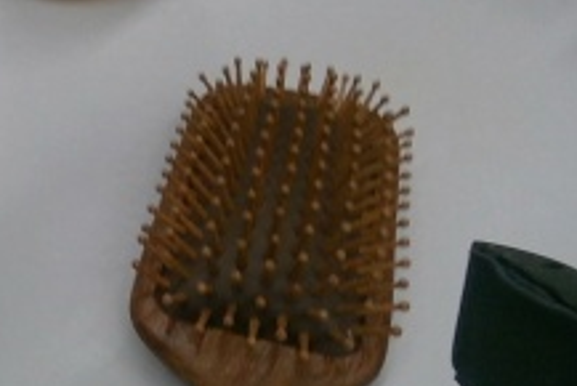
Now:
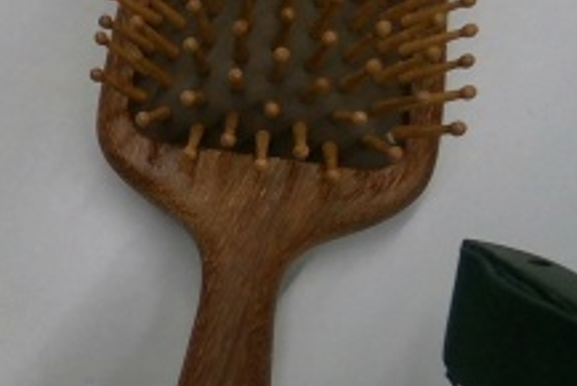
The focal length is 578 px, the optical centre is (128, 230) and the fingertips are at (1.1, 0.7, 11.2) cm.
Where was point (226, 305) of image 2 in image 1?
out of view
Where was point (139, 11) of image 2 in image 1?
[171, 225]
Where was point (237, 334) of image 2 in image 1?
out of view
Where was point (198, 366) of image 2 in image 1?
out of view
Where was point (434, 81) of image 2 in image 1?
[383, 295]
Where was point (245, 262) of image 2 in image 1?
out of view
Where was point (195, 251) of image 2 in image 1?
out of view
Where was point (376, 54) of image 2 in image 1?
[336, 272]
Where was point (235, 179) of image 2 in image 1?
[231, 353]
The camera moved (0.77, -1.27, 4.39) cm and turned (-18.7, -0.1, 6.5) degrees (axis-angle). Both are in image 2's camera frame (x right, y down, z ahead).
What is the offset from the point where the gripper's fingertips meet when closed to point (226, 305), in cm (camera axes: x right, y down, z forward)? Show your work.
Same point in image 1: out of view, so can't triangulate
Depth ≈ 12.5 cm
Right of the camera = (x − centre x) × depth / focal length = (226 − 128) × 12.5 / 578 = 2.1 cm
Down from the camera = (y − centre y) × depth / focal length = (305 − 230) × 12.5 / 578 = 1.6 cm
Offset = (right, down, depth) − fingertips = (2.1, 1.6, 12.5) − (1.1, 0.7, 11.2) = (1.0, 0.9, 1.3) cm
Between the fingers? maybe
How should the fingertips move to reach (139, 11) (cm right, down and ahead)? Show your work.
Same point in image 1: (171, 225)
Lens distortion: small
With the camera's turn undone = (171, 225) rotated by (18.7, 0.1, -6.5) degrees = (163, 24)
Parallax in x = 163 − 139 = 24 px
Pixels from centre = 163 − 128 = 35 px
Depth = (focal length × move right − pixels from centre × move ahead) / parallax = (578 × 0.77 − 35 × 4.39) / 24 = (445.06 − 153.65) / 24 = 291.41 / 24 = 12.1 cm
Right of the camera = (x − centre x) × depth / focal length = (139 − 128) × 12.1 / 578 = 0.2 cm
Down from the camera = (y − centre y) × depth / focal length = (11 − 230) × 12.1 / 578 = -4.6 cm
Offset = (right, down, depth) − fingertips = (0.2, -4.6, 12.1) − (1.1, 0.7, 11.2) = (-0.9, -5.3, 0.9) cm
Between the fingers? no
